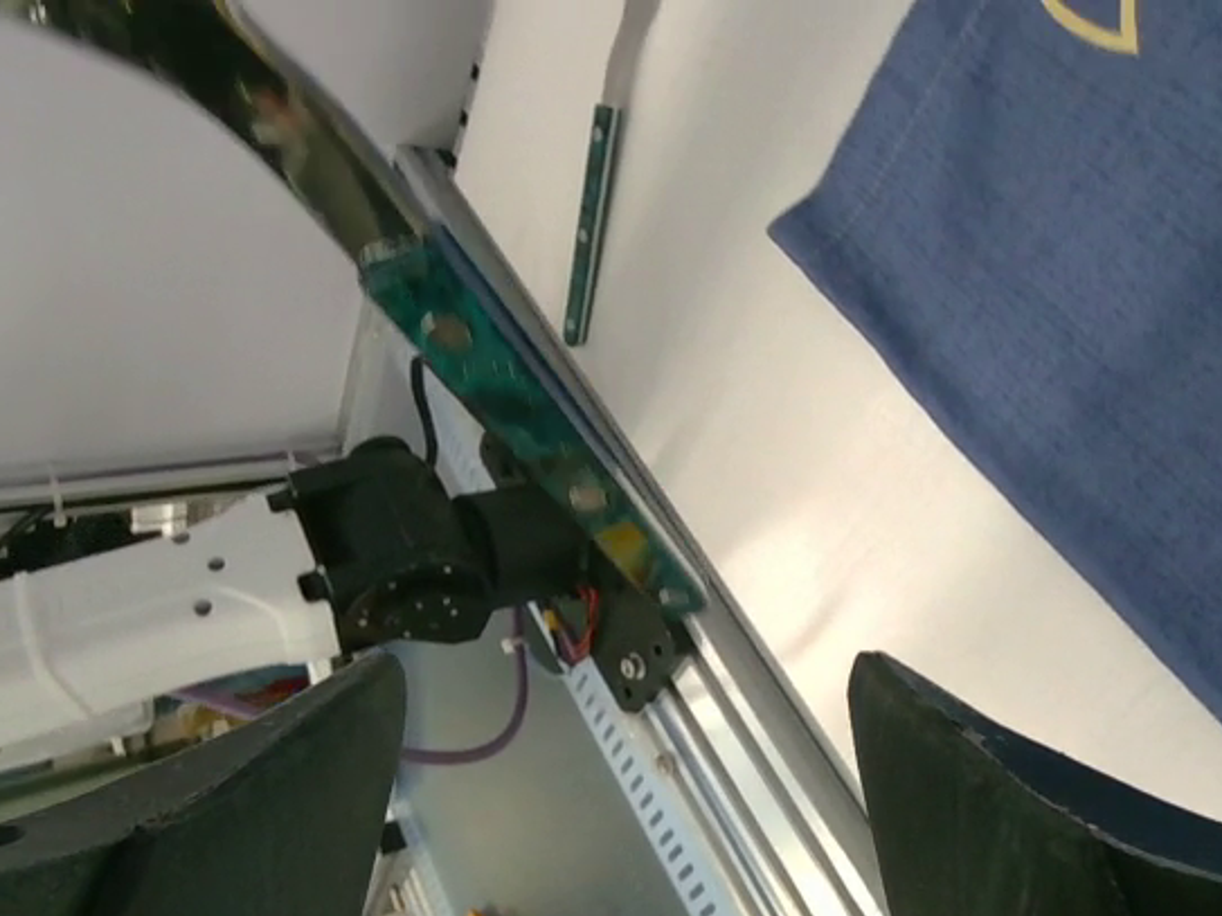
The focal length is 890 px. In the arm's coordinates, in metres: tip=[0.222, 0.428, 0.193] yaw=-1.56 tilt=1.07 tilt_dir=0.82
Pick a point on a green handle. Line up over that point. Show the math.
Green handle: at (606, 118)
Spot straight below the gripper: (1105, 544)
Offset right in the image: about -0.235 m
Offset up in the image: about 0.155 m
Image right, in the arm's axes = (cos(yaw), sin(yaw)) = (cos(-1.56), sin(-1.56)) = (0.011, -1.000)
Image up, in the arm's axes = (-sin(yaw), cos(yaw)) = (1.000, 0.011)
Move = offset right * image right + offset up * image up = -0.235 * (0.011, -1.000) + 0.155 * (1.000, 0.011) = (0.152, 0.237) m
Target = tip + move = (0.222, 0.428) + (0.152, 0.237) = (0.374, 0.665) m
Length of the move = sqrt(0.152^2 + 0.237^2) = 0.282 m
Lined up already (within 0.02 m)? 0.282 >= 0.02, so no
